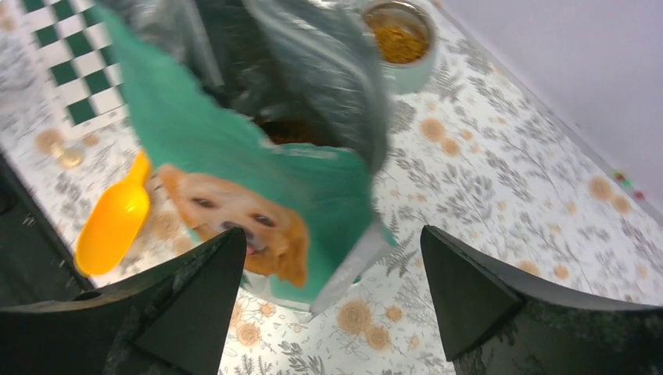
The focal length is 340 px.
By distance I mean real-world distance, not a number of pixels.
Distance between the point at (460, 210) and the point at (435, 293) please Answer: 418 millimetres
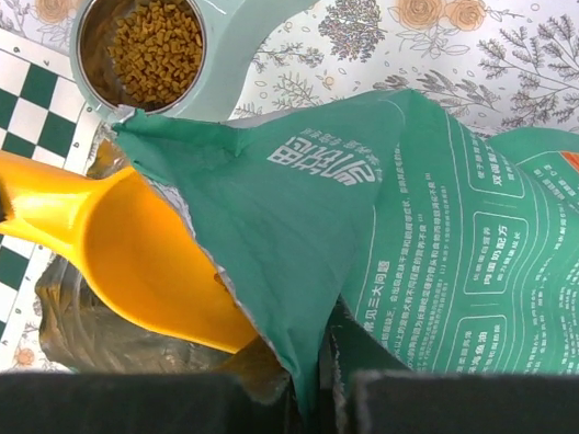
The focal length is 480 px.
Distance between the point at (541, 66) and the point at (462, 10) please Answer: 83 millimetres
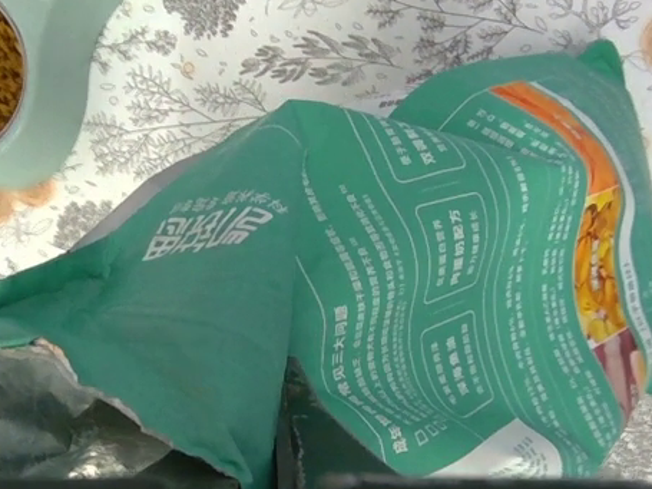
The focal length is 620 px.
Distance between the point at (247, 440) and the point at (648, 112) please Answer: 414 millimetres
